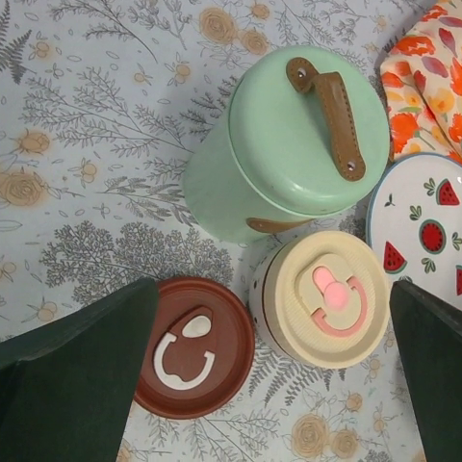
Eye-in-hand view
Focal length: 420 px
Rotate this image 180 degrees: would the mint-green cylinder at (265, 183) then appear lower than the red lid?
yes
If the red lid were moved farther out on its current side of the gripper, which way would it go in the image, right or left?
left
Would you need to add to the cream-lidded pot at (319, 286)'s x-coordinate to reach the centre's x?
no
